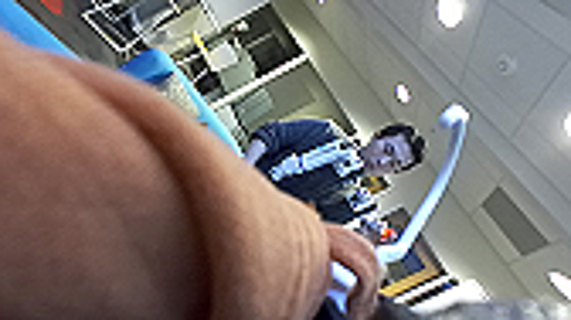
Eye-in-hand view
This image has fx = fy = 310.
How far is the spot at pixel (x=491, y=277) from me, looking through this camera?
Roughly 10.6 feet from the viewpoint.
So how far is the spot at pixel (x=491, y=277) from the spot at pixel (x=310, y=127)?
It comes to 10.7 feet.
Report the point-to-point distance between the spot at pixel (x=409, y=56) and the spot at pixel (x=497, y=134).
~3.4 feet
Find the depth of the spot at pixel (x=474, y=260).
About 10.8 feet.
Which is the more distant of the spot at pixel (x=324, y=131) and the spot at pixel (x=497, y=134)?
The spot at pixel (x=497, y=134) is further.
